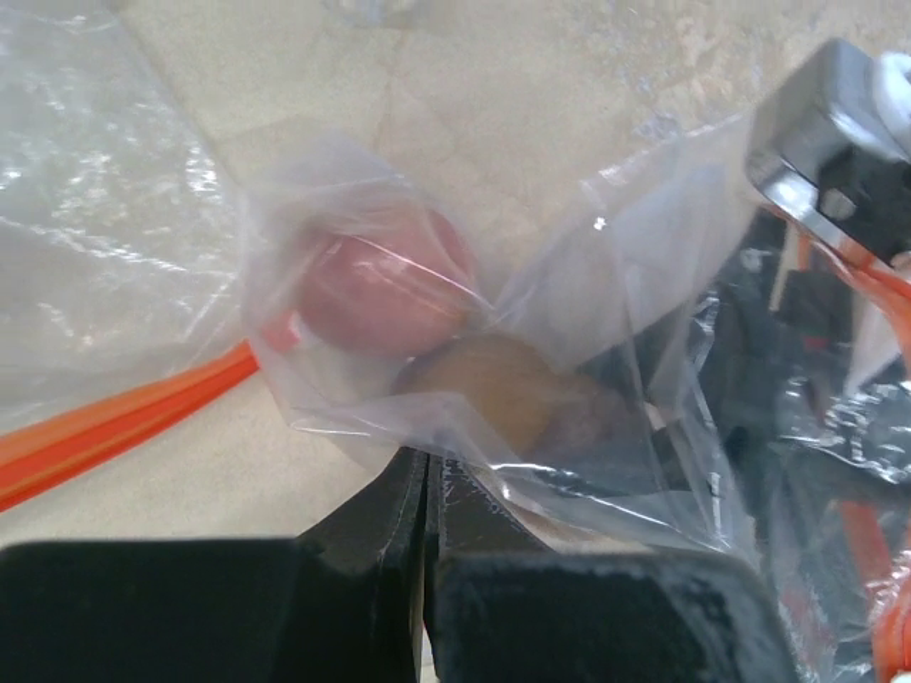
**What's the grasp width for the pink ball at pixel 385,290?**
7.2 centimetres

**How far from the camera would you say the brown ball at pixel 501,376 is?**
24.1 centimetres

